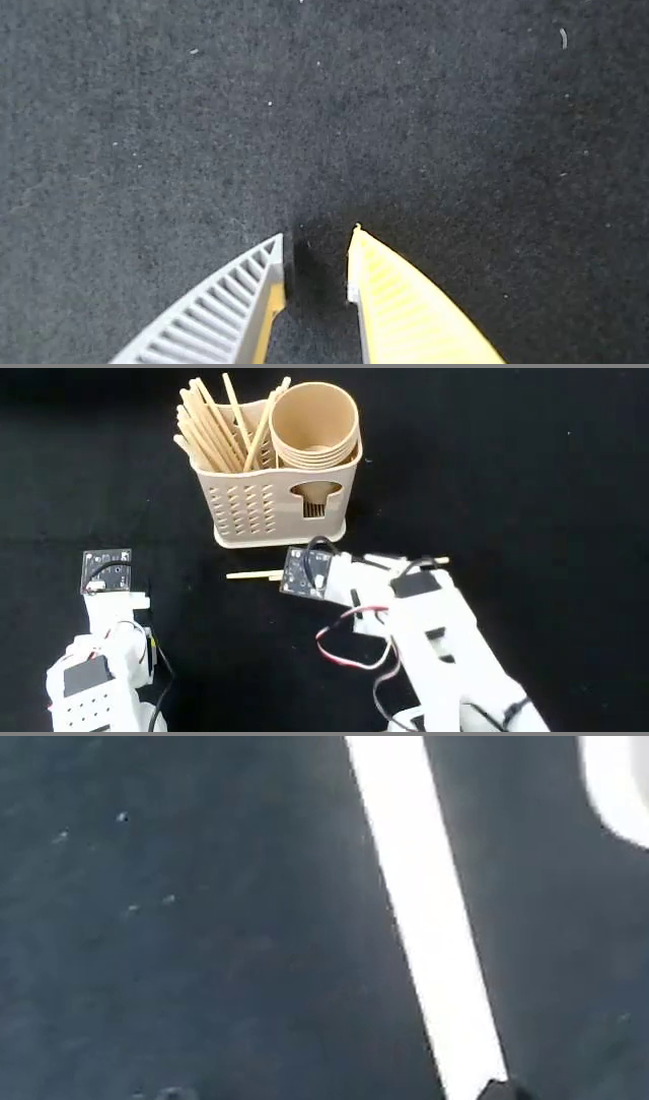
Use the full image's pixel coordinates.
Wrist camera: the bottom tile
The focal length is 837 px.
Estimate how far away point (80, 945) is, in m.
0.13
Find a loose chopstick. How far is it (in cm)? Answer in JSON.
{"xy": [396, 836], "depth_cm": 13.8}
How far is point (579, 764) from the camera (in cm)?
14.3
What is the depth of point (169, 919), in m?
0.13
